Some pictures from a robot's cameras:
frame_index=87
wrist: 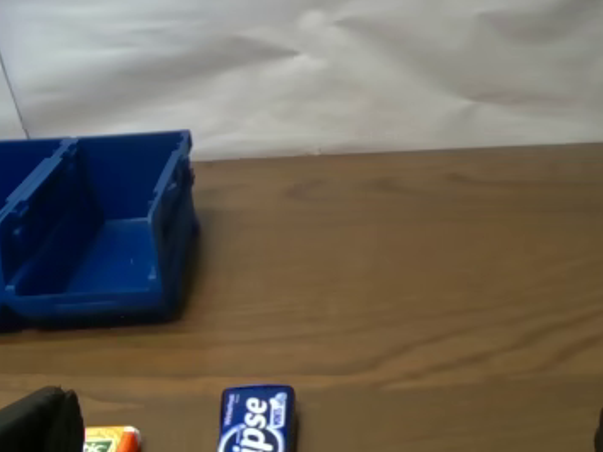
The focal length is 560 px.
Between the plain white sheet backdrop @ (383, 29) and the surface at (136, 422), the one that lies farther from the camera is the plain white sheet backdrop @ (383, 29).
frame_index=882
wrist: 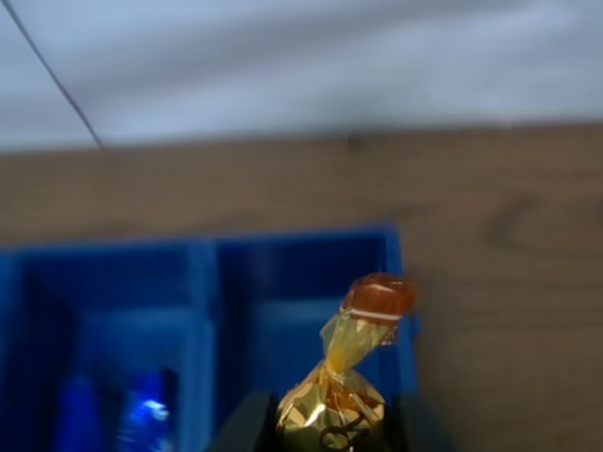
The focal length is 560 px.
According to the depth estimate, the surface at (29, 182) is 41 cm from the camera.
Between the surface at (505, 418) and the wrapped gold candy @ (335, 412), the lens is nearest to the wrapped gold candy @ (335, 412).
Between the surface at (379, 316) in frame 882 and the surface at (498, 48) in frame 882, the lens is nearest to the surface at (379, 316) in frame 882.
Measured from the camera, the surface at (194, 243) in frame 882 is 29 cm away.
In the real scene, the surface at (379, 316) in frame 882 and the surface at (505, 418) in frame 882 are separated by 28 cm, point to point.
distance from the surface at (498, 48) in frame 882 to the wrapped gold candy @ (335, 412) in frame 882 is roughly 32 cm
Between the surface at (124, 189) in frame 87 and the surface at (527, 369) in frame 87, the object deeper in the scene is the surface at (124, 189) in frame 87.
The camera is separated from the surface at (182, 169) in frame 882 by 41 cm.
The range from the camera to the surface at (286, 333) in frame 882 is 34 cm.
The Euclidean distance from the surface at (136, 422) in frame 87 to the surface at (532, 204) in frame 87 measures 38 cm.
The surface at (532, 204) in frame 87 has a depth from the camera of 51 cm.
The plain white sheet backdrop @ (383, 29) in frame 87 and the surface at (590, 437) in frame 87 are 42 cm apart.
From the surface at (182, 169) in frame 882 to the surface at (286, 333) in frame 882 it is 15 cm.
